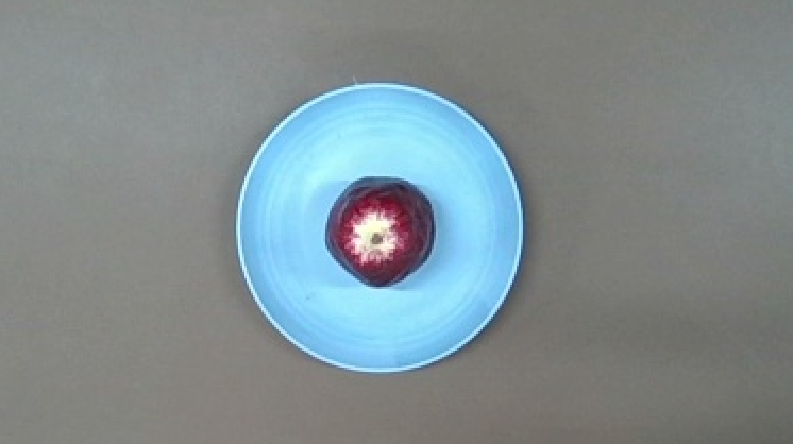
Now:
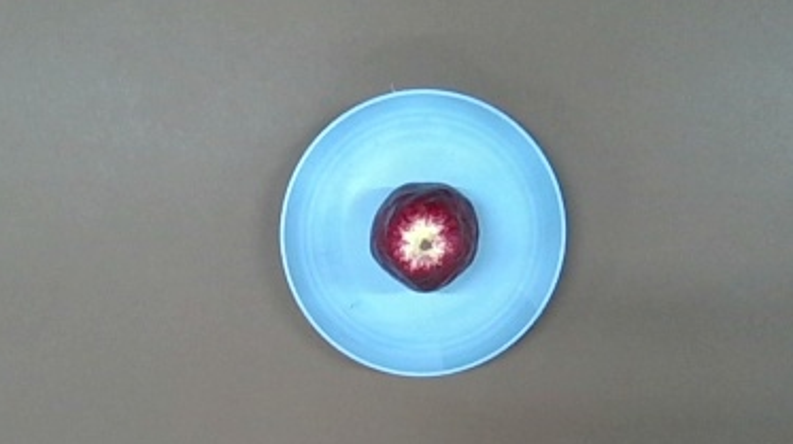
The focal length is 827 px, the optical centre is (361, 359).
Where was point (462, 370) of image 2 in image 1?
[415, 369]
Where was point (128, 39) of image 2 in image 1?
[94, 19]
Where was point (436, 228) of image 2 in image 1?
[388, 222]
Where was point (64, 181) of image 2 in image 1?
[25, 159]
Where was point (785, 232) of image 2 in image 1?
[745, 246]
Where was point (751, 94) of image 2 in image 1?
[716, 105]
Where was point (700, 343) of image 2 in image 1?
[655, 353]
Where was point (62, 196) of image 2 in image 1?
[22, 174]
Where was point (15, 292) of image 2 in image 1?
out of view
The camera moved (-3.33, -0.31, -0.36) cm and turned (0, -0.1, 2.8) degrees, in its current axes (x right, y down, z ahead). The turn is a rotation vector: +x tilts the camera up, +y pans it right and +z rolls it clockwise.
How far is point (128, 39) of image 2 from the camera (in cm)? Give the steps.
Same point in image 1: (94, 19)
Lens distortion: small
Without the rotation = (94, 19) rotated by (0, 0.1, -2.8) degrees = (79, 33)
Shift in x = 79 - 128 = -49 px
Pixels from centre = 79 - 361 = -282 px
Depth = (focal length × move right - pixels from centre × move ahead) / shift = (827 × (-3.33) - (-282) × (-0.36)) / (-49) = (-2753.91 - 101.52) / (-49) = -2855.43 / (-49) = 58.3 cm
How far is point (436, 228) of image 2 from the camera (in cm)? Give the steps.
Same point in image 1: (388, 222)
Lens distortion: small
Without the rotation = (388, 222) rotated by (0, 0.1, -2.8) degrees = (383, 221)
Shift in x = 383 - 436 = -53 px
Pixels from centre = 383 - 361 = 22 px
Depth = (focal length × move right - pixels from centre × move ahead) / shift = (827 × (-3.33) - 22 × (-0.36)) / (-53) = (-2753.91 - (-7.92)) / (-53) = -2745.99 / (-53) = 51.8 cm
